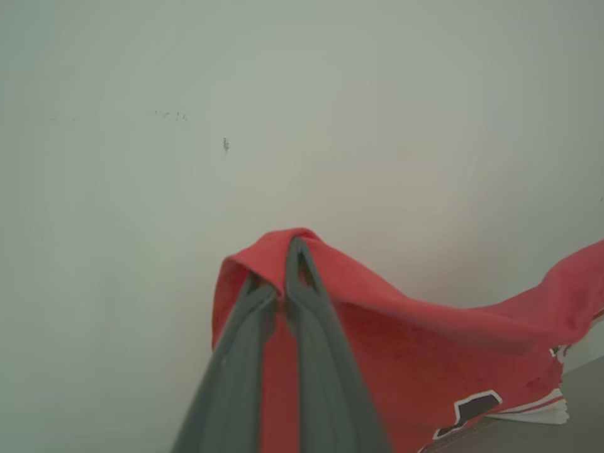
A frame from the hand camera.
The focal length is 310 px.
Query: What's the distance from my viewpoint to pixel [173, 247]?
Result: 22.2 cm from the camera.
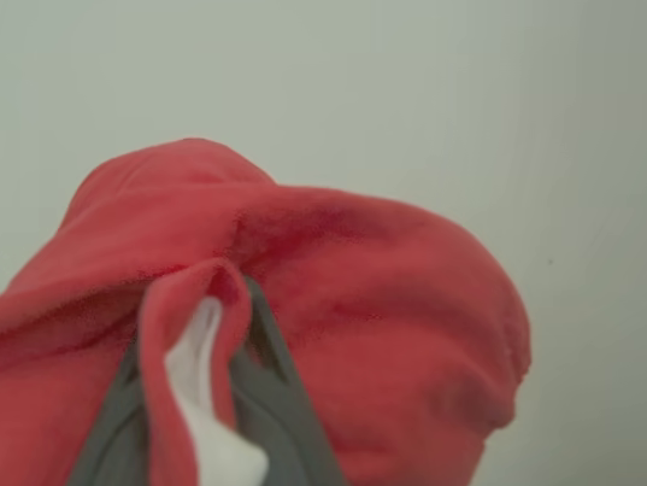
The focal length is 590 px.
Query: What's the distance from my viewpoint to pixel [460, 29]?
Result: 56.5 cm from the camera.
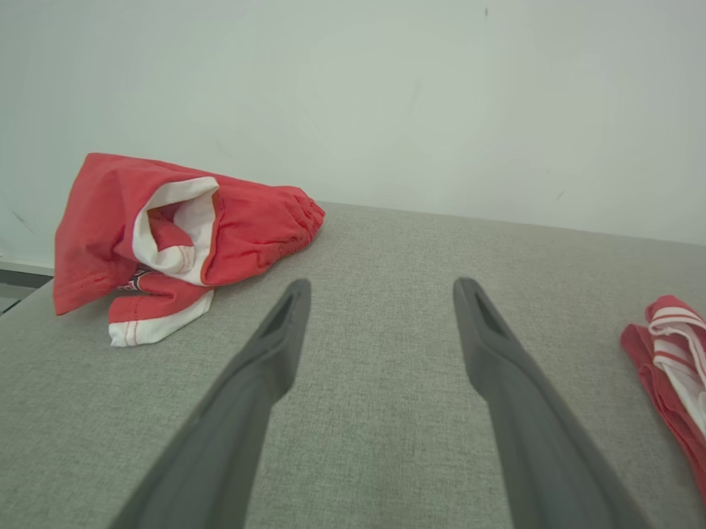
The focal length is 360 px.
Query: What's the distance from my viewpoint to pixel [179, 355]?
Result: 24.0 cm from the camera.
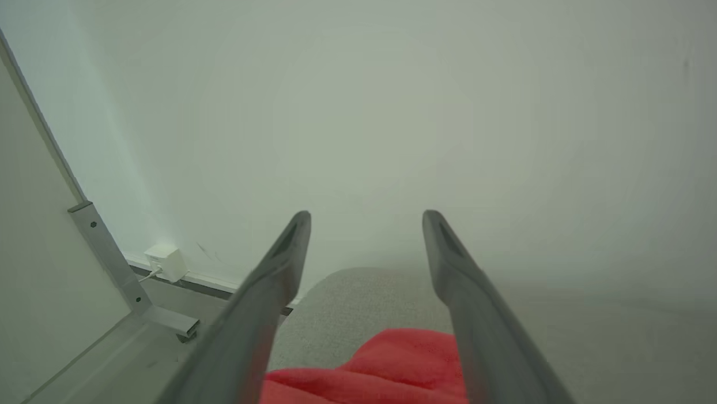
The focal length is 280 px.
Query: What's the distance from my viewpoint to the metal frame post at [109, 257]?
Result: 63.5 cm from the camera.
